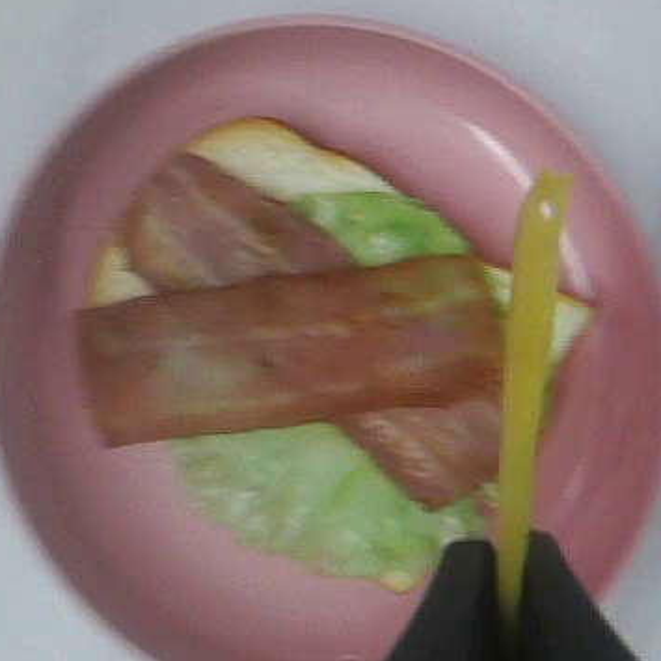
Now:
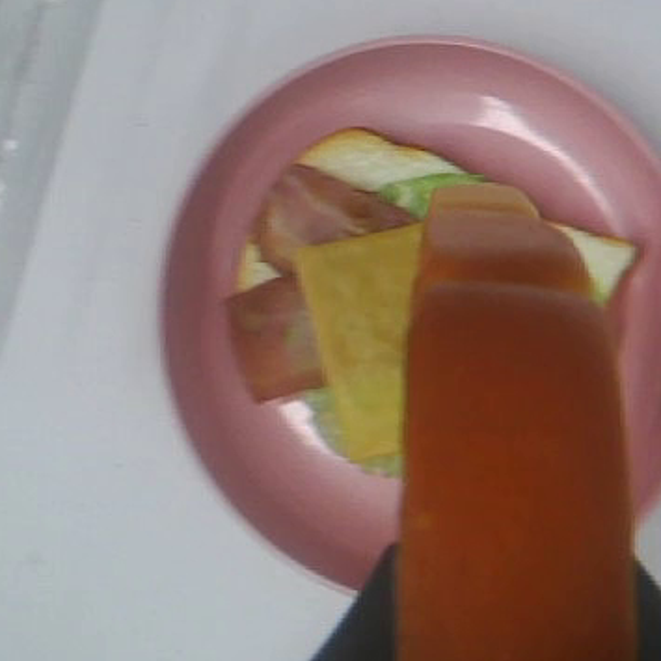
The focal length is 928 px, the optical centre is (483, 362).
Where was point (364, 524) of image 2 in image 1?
[232, 606]
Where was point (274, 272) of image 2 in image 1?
[146, 287]
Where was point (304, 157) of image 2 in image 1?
[196, 145]
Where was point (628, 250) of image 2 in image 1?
[585, 310]
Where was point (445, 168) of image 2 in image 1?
[377, 185]
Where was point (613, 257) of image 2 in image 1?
[567, 317]
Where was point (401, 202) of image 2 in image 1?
[319, 219]
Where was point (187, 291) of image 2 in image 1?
[23, 297]
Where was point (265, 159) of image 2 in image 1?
[144, 139]
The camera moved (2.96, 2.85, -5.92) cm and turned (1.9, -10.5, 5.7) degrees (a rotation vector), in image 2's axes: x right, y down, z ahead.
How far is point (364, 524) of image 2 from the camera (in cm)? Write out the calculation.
In image 1: (232, 606)
Lens distortion: small
With the camera's turn undone = (232, 606) rotated by (-1.9, 10.5, -5.7) degrees = (432, 647)
Disparity in y = 647 − 524 = 123 px
Pixels from centre = 647 − 362 = 285 px
Depth = (focal length × move down − pixels from centre × move ahead) ÷ disparity = (928 × 2.85 − 285 × (-5.92)) ÷ 123 = (2644.8 − (-1687.2)) ÷ 123 = 4332 ÷ 123 = 35.2 cm
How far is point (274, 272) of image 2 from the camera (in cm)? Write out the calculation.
In image 1: (146, 287)
Lens distortion: small
With the camera's turn undone = (146, 287) rotated by (-1.9, 10.5, -5.7) degrees = (325, 345)
Disparity in y = 345 − 272 = 73 px
Pixels from centre = 345 − 362 = -17 px
Depth = (focal length × move down − pixels from centre × move ahead) ÷ disparity = (928 × 2.85 − (-17) × (-5.92)) ÷ 73 = (2644.8 − 100.64) ÷ 73 = 2544.16 ÷ 73 = 34.9 cm
